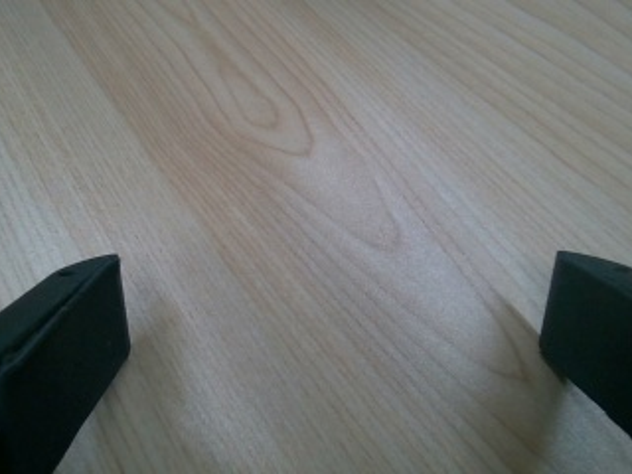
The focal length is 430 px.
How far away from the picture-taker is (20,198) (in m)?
0.136

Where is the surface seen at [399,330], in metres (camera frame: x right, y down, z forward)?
(0.024, 0.027, 0.125)

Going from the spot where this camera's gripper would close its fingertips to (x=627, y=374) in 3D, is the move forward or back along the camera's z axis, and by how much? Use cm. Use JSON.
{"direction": "back", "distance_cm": 3.7}

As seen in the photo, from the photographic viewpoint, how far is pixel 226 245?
13.3cm

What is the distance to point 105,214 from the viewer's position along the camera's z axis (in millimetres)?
135

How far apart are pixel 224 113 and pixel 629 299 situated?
131 millimetres

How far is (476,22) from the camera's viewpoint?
18.4cm

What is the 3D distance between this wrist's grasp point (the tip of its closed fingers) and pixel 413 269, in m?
0.034

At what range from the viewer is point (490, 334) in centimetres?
12.6

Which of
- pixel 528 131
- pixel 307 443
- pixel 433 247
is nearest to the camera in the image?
pixel 307 443

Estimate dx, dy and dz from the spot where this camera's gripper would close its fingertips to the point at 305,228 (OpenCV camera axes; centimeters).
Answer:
(-0.6, -0.9, 2.5)

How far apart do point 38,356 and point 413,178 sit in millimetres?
121

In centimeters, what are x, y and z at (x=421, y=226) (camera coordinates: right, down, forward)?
(3.4, -0.4, 14.0)

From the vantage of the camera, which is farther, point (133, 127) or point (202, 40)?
point (202, 40)

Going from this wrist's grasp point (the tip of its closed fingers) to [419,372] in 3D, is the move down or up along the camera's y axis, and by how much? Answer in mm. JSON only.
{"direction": "down", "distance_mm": 31}

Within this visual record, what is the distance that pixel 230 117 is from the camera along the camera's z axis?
15.5cm

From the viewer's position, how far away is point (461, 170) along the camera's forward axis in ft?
0.493

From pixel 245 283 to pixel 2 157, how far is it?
9.9 centimetres

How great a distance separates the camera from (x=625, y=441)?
0.107m

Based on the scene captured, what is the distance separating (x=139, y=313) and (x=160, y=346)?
0.012 meters

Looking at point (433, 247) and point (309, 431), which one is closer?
point (309, 431)

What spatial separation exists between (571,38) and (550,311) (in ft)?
0.464

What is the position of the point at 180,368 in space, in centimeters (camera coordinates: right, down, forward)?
(-3.8, 3.6, 11.7)

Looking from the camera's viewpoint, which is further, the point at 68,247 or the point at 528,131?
the point at 528,131

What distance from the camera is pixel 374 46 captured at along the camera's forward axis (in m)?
0.174

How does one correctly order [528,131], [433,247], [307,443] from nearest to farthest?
[307,443] < [433,247] < [528,131]

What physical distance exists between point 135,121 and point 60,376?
0.111m
